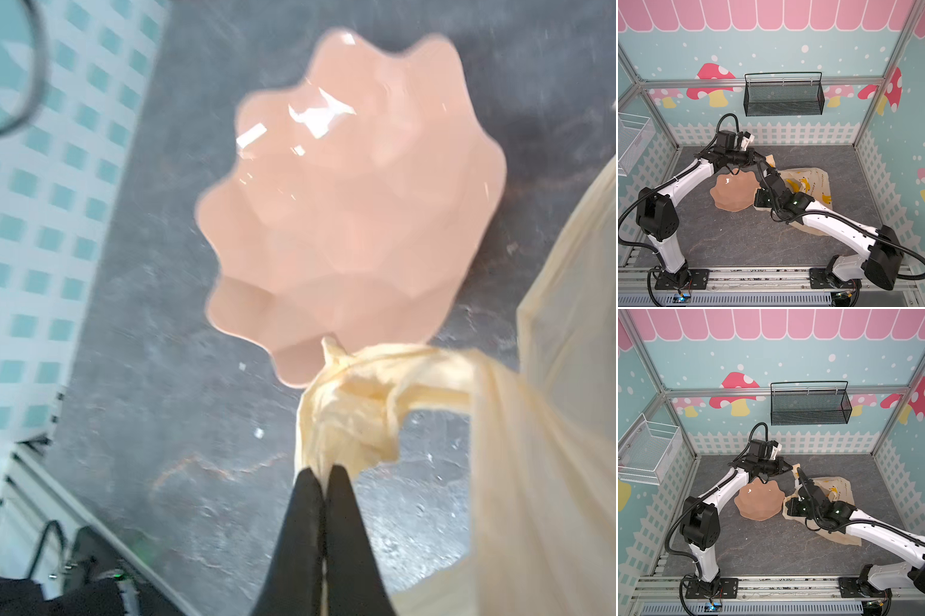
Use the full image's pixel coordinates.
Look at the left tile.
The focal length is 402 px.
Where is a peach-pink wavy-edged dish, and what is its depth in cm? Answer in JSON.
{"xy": [351, 197], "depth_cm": 35.4}
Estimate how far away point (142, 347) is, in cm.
47.2
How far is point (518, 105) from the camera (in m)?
0.299
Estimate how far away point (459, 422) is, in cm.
27.4
